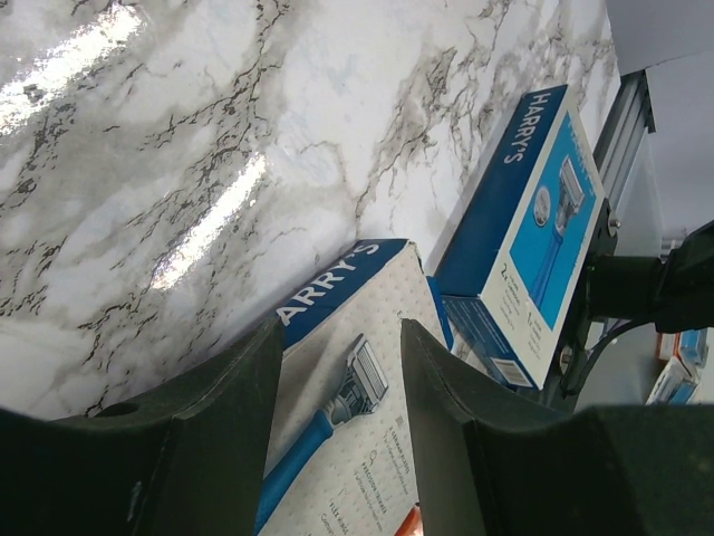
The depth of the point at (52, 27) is 12.5 centimetres.
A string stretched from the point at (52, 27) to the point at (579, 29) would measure 44.2 centimetres.
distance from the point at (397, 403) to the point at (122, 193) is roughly 13.5 centimetres
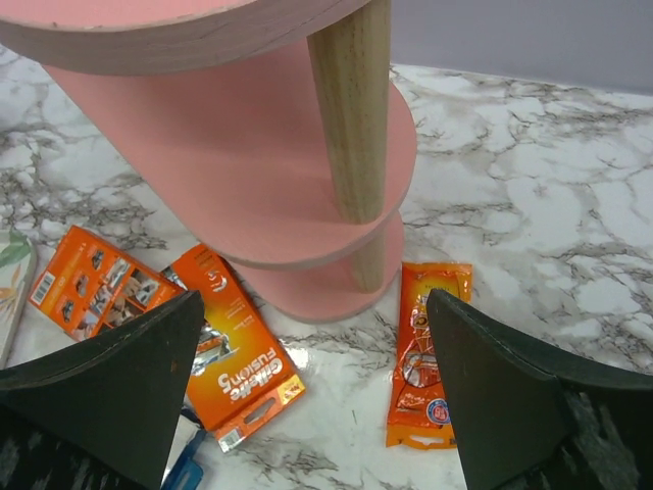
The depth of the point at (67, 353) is 8.9 centimetres.
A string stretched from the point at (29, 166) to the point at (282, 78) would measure 45.7 centimetres.
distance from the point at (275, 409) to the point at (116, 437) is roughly 31.5 centimetres
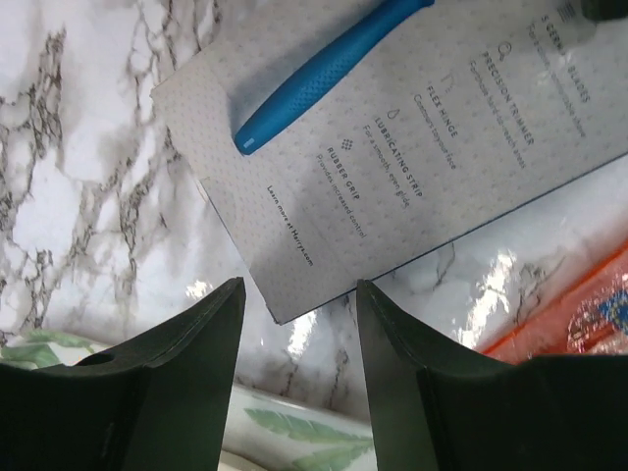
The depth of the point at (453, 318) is 17.6 centimetres.
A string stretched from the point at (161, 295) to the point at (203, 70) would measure 12.2 centimetres.
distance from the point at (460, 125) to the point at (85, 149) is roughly 19.2 centimetres
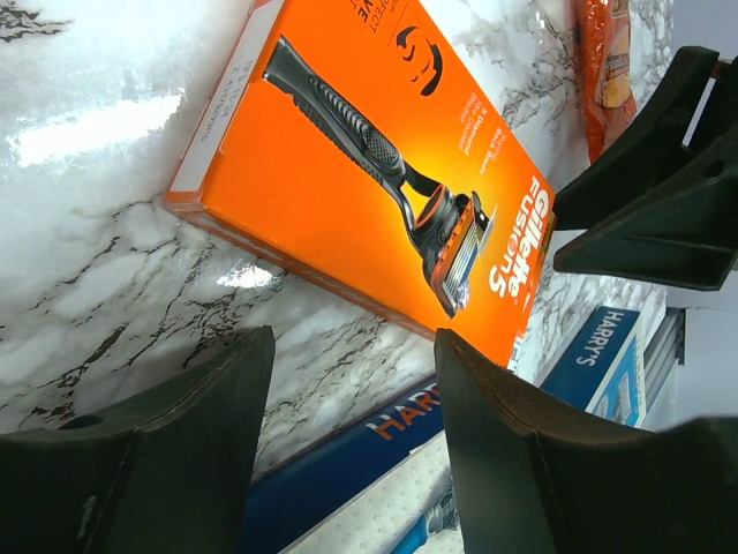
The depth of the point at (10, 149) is 10.0 centimetres.
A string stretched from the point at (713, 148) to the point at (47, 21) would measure 24.9 centimetres.
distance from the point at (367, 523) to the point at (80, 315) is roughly 10.7 centimetres
